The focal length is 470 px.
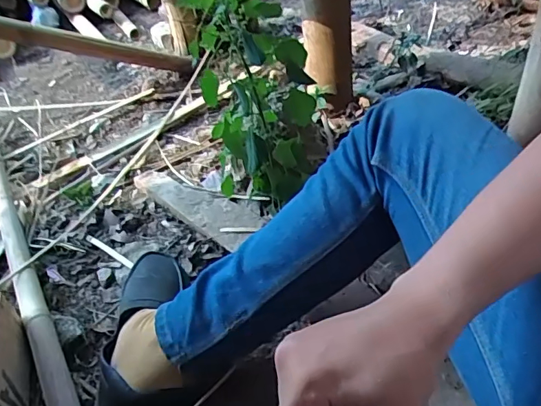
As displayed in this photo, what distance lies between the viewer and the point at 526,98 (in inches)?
19.43

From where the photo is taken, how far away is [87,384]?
0.596 meters

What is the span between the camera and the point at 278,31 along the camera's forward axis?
1.351m

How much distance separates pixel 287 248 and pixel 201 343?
0.430 ft

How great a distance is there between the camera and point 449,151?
0.455m

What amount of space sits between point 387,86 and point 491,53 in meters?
0.280

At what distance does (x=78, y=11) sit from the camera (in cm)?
157.2

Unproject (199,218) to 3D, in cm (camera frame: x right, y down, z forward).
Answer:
(-11.6, 2.5, 77.0)

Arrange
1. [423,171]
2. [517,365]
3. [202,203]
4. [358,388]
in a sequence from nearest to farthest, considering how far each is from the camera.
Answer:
[358,388]
[517,365]
[423,171]
[202,203]

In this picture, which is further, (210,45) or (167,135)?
(167,135)

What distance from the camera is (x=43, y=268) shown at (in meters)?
0.777

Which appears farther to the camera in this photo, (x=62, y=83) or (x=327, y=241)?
(x=62, y=83)

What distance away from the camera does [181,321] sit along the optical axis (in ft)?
1.625

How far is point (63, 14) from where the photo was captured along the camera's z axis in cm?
163.5

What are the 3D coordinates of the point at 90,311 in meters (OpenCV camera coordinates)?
(-0.266, 0.161, 0.698)

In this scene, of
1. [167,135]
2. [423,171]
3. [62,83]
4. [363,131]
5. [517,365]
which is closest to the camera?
[517,365]

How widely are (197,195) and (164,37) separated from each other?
68.6 cm

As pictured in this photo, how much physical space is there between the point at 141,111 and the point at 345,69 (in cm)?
49.6

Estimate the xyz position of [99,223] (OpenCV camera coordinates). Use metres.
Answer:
(-0.301, 0.037, 0.836)

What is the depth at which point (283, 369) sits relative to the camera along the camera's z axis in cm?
26.7

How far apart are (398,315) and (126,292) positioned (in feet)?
1.357

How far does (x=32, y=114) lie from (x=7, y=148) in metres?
0.120

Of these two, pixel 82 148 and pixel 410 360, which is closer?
pixel 410 360
